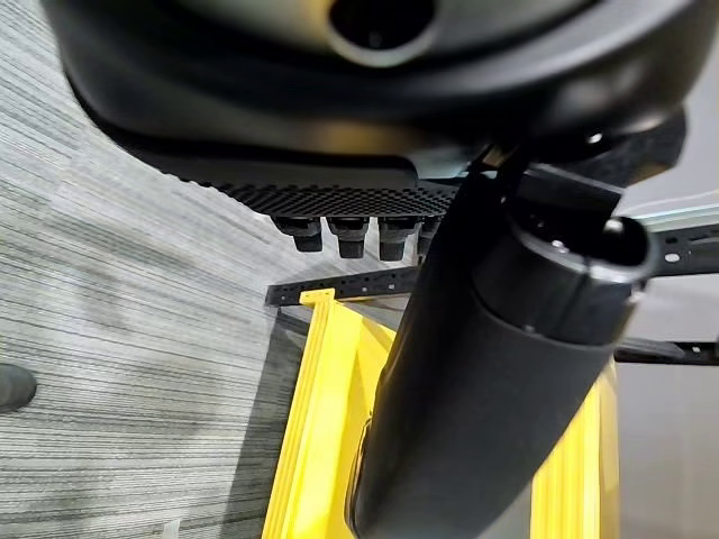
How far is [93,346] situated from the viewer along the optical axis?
0.476m

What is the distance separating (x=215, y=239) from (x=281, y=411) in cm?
36.8

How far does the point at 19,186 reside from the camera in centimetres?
43.8

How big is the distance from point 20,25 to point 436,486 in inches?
29.32

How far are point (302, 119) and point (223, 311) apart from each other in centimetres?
63.6

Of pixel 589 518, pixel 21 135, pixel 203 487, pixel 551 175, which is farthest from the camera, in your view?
pixel 203 487

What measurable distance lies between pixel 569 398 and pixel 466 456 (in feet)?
0.076

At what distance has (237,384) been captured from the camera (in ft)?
2.079

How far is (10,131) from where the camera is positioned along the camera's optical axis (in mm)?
436

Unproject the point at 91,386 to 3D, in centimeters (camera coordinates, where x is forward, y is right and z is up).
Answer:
(47.1, -40.0, -14.7)

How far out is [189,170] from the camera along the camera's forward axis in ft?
0.216

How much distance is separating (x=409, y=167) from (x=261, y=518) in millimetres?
782

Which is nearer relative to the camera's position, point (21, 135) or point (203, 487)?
point (21, 135)

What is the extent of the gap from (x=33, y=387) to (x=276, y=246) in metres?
0.434

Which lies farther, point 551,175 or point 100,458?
point 100,458

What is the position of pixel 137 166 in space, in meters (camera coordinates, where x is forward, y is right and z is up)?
(0.543, -0.385, 0.185)

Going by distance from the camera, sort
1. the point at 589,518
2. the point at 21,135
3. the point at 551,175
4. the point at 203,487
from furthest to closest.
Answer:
1. the point at 203,487
2. the point at 21,135
3. the point at 589,518
4. the point at 551,175

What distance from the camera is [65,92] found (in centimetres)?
48.7

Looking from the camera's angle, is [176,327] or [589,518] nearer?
[589,518]

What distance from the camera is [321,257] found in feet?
2.735

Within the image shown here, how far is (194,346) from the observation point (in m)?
0.579

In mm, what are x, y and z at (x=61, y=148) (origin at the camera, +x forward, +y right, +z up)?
(478, -452, 191)

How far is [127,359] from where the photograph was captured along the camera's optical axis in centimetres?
50.5
